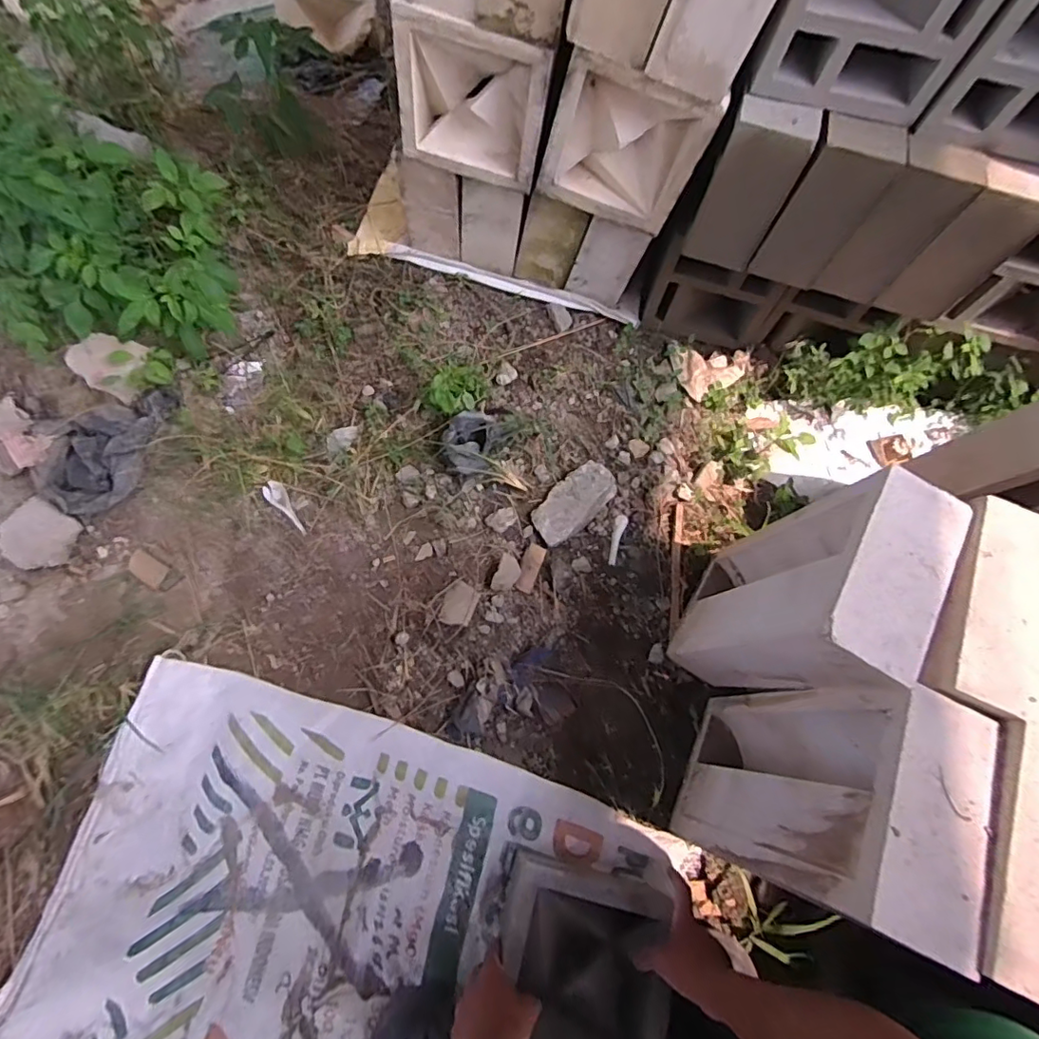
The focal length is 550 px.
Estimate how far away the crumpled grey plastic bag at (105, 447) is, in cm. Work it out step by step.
Opposite edges: (150, 391), (87, 520)
Physical size across the view ≈ 24.0 cm
Size in pixels = sqrt((150 - 87)^2 + (520 - 391)^2) = 144 px
Distance = focal length * physical size / size in pixels = 550 * 24.0 / 144 = 91.7 cm
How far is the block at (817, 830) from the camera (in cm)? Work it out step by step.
Opposite edges: (668, 826), (989, 823)
Physical size across the view ≈ 36.8 cm
Size in pixels = sqrt((989 - 668)^2 + (826 - 823)^2) = 321 px
Distance = focal length * physical size / size in pixels = 550 * 36.8 / 321 = 63.1 cm
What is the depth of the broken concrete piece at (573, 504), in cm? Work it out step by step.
Opposite edges: (538, 535), (608, 469)
Physical size across the view ≈ 16.2 cm
Size in pixels = sqrt((608 - 538)^2 + (535 - 469)^2) = 96 px
Distance = focal length * physical size / size in pixels = 550 * 16.2 / 96 = 92.8 cm
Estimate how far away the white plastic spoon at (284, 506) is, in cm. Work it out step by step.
Opposite edges: (261, 488), (306, 533)
Physical size across the view ≈ 11.0 cm
Size in pixels = sqrt((306 - 261)^2 + (533 - 488)^2) = 64 px
Distance = focal length * physical size / size in pixels = 550 * 11.0 / 64 = 94.5 cm
